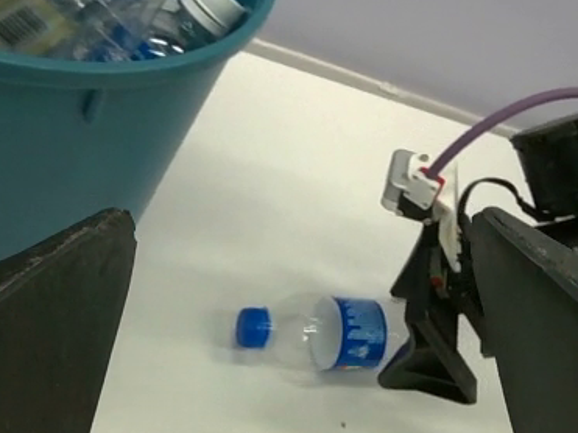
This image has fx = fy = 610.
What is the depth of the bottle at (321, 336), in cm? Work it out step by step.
True size ~ 5.7 cm
Edges: (321, 296), (321, 369)
Size in the image = 369 - 296 = 73 px
Distance = focal length * true size / size in the image = 610 * 5.7 / 73 = 47.6 cm
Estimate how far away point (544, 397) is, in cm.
10.5
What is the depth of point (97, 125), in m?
0.265
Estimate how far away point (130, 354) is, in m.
0.437
